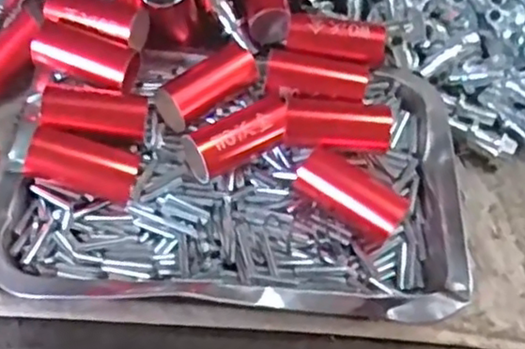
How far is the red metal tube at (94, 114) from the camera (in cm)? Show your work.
Edges: (41, 108), (146, 120)
True span: about 6.2 cm
Span in pixels = sqrt((146 - 41)^2 + (120 - 108)^2) = 106 px
Focal length: about 650 px
Distance from the camera = focal length * true span / span in pixels = 650 * 6.2 / 106 = 38.0 cm
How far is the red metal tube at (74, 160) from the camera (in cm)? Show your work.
Edges: (29, 147), (135, 182)
True span: about 6.3 cm
Span in pixels = sqrt((135 - 29)^2 + (182 - 147)^2) = 112 px
Distance from the camera = focal length * true span / span in pixels = 650 * 6.3 / 112 = 36.6 cm
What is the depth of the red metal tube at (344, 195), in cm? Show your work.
Edges: (303, 162), (397, 228)
True span: about 6.5 cm
Span in pixels = sqrt((397 - 303)^2 + (228 - 162)^2) = 115 px
Distance from the camera = focal length * true span / span in pixels = 650 * 6.5 / 115 = 36.7 cm
